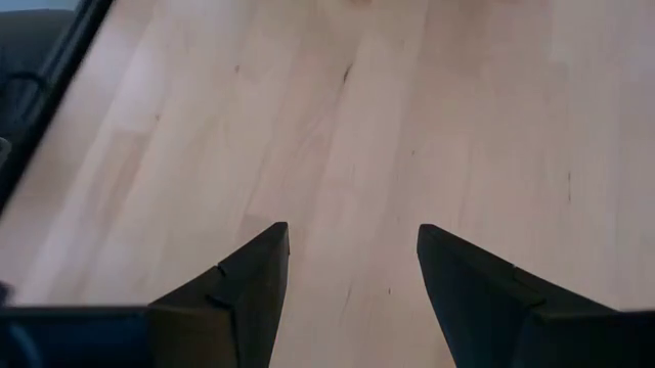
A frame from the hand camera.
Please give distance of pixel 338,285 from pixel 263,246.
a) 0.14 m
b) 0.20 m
a
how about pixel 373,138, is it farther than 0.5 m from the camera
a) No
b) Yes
a
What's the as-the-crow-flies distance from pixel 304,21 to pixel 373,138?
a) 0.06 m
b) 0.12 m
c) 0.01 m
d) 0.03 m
b
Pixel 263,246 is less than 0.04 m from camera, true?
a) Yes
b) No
b
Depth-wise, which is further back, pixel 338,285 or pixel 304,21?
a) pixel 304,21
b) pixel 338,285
a
